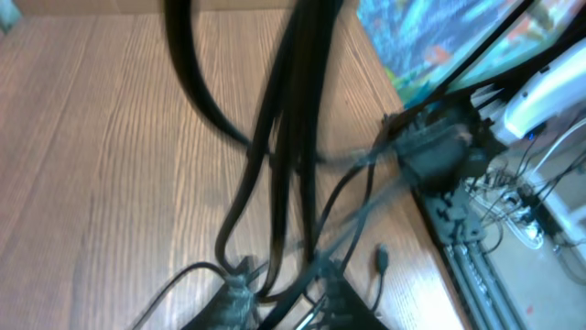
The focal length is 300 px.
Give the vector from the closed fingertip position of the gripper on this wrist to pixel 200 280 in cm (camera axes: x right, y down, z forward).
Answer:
(-11.8, 11.3, 28.2)

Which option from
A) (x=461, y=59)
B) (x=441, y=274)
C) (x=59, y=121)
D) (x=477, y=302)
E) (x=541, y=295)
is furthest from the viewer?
(x=541, y=295)

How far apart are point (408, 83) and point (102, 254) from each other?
1035 millimetres

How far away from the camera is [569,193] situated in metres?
1.313

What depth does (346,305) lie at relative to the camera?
0.064m

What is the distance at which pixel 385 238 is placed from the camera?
425 mm

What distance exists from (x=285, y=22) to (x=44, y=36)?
52.8cm

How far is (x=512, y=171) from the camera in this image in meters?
1.479

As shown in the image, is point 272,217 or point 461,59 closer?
point 272,217

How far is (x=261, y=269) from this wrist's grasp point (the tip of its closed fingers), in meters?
0.315

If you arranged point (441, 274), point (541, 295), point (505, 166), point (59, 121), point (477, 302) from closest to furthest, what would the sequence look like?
point (477, 302)
point (441, 274)
point (59, 121)
point (541, 295)
point (505, 166)

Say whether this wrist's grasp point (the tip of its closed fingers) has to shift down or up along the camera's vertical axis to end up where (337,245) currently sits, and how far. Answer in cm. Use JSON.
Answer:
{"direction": "down", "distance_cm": 7.8}

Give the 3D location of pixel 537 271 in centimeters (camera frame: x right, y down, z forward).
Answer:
(104.8, 45.7, 126.6)

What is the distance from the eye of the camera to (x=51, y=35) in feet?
2.099

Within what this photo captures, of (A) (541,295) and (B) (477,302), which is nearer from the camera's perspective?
(B) (477,302)

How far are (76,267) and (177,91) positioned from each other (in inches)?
13.22

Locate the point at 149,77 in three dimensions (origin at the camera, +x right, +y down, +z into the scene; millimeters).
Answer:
(-285, -174, 585)

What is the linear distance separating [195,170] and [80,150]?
7.61 inches

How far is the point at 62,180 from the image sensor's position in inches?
17.52

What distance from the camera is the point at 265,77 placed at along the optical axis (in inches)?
23.66

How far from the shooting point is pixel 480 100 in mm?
333

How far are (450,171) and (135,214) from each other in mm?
430

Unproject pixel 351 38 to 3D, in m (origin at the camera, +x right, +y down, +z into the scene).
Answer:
(0.135, -0.301, 0.702)

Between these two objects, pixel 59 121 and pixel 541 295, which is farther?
pixel 541 295

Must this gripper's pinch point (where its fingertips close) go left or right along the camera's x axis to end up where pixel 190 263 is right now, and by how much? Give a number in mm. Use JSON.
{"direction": "left", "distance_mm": 135}

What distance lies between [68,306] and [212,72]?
44.8cm

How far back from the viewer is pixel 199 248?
0.401m
